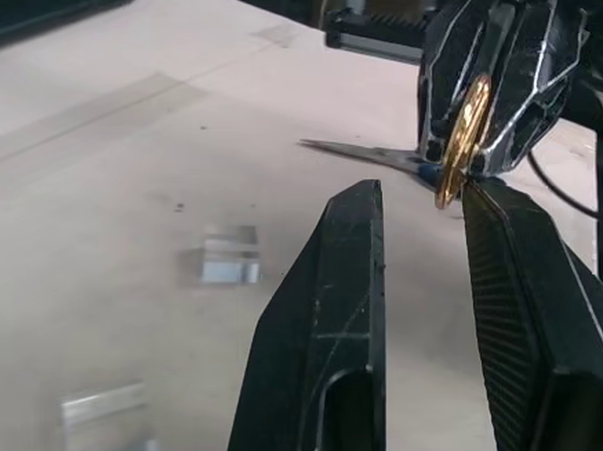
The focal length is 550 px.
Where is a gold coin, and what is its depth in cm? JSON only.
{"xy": [473, 112], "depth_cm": 9.6}
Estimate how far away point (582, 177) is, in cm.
50.6
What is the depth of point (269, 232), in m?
0.328
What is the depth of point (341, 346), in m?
0.061
